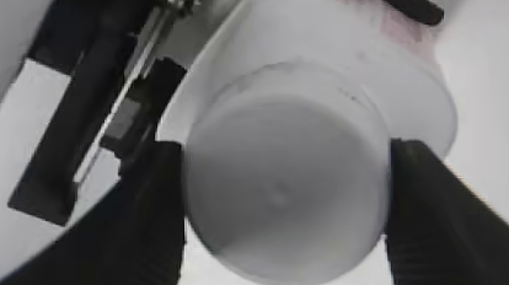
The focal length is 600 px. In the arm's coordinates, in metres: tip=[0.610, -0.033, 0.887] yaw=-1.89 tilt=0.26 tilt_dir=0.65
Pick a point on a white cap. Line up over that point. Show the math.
White cap: pixel (282, 188)
Going straight down, the gripper lands at: (289, 187)
Gap right in the image ≈ 0.001 m
Gap up in the image ≈ 0.008 m
Image right, in the arm's axes = (cos(yaw), sin(yaw)) = (cos(-1.89), sin(-1.89)) = (-0.314, -0.949)
Image up, in the arm's axes = (-sin(yaw), cos(yaw)) = (0.949, -0.314)
Move = gap right × image right + gap up × image up = 0.001 × (-0.314, -0.949) + 0.008 × (0.949, -0.314) = (0.007, -0.003) m
Goal = tip + move = (0.610, -0.033) + (0.007, -0.003) = (0.617, -0.036) m
Length of the move = √(0.007² + (-0.003)²) = 0.008 m
Lined up already (within 0.02 m)? 0.008 < 0.02, so yes
